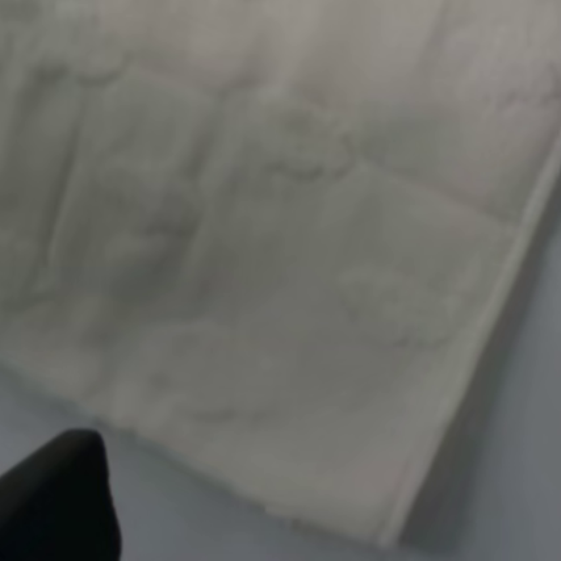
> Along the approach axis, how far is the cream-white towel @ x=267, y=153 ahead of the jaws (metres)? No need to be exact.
Looks like 0.17 metres.
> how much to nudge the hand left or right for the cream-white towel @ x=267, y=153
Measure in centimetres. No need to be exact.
My estimate is 5 centimetres left.
